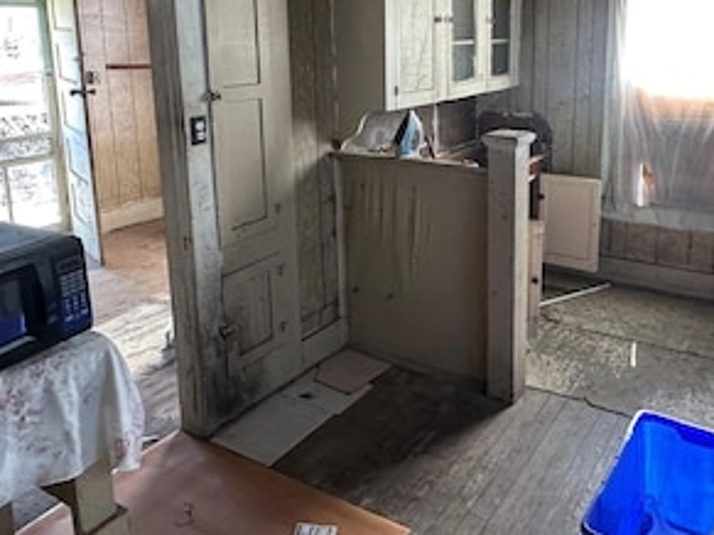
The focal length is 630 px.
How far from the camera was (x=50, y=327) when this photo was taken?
1.63 meters

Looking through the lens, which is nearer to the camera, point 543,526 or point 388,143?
point 543,526

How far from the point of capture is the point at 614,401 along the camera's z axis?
2704 millimetres

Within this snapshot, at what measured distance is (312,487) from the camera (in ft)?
8.08

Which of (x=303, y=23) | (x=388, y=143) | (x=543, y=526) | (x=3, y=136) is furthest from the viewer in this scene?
(x=3, y=136)

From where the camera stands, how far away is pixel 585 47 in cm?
346

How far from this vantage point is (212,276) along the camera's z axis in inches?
102

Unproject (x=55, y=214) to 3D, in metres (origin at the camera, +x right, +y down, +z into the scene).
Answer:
(-2.04, -0.44, 4.94)

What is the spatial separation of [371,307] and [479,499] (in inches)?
43.9

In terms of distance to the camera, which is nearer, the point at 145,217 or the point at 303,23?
the point at 303,23

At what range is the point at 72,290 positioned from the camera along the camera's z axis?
1.65 metres

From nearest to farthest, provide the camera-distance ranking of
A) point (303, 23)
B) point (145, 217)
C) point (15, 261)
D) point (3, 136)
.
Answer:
1. point (15, 261)
2. point (303, 23)
3. point (3, 136)
4. point (145, 217)

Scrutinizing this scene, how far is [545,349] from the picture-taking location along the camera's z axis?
3.16 metres

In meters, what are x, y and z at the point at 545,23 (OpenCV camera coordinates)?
(1.17, -1.50, 3.56)

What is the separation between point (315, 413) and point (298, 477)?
37 cm

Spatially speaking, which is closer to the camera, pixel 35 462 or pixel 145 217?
pixel 35 462

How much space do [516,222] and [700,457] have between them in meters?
1.06

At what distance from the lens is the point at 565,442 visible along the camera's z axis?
8.21 feet

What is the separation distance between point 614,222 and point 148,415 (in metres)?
2.66

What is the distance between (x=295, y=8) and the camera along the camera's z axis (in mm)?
2589

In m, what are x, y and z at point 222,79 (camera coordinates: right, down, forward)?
(-0.49, -0.72, 2.42)

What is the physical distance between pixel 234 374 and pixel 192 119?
3.43 feet

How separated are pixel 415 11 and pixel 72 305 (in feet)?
6.04
